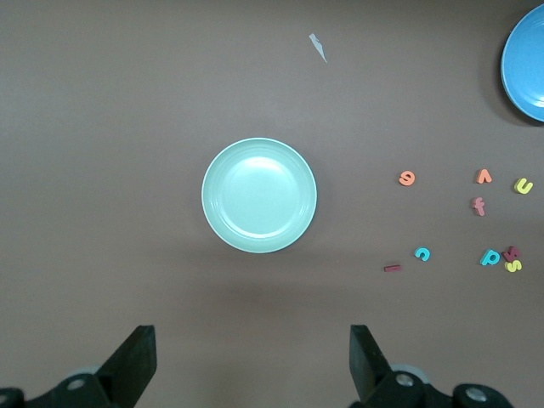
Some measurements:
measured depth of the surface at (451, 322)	60.7 cm
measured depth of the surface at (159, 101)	57.5 cm
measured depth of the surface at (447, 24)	55.4 cm
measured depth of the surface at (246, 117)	57.5 cm
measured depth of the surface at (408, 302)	60.4 cm
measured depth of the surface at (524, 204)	58.3 cm
